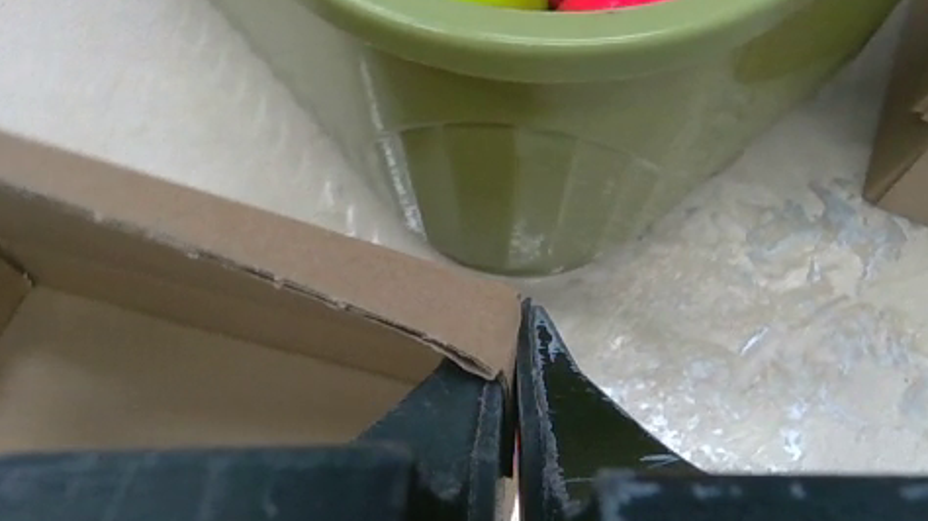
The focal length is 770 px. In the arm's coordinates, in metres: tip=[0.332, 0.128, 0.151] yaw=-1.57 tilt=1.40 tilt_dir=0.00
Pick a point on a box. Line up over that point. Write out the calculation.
Box: pixel (120, 306)
Spot straight below the gripper: (513, 477)
Error right in the picture ≈ -0.141 m
Error up in the picture ≈ 0.055 m
Picture right, in the arm's axes = (cos(yaw), sin(yaw)) = (cos(-1.57), sin(-1.57)) = (0.001, -1.000)
Picture up, in the arm's axes = (-sin(yaw), cos(yaw)) = (1.000, 0.001)
Move = error right × picture right + error up × picture up = -0.141 × (0.001, -1.000) + 0.055 × (1.000, 0.001) = (0.055, 0.141) m
New position = tip + move = (0.332, 0.128) + (0.055, 0.141) = (0.387, 0.269) m
Length of the move = √(0.055² + 0.141²) = 0.151 m
Lined up already (within 0.02 m)? 0.151 ≥ 0.02, so no
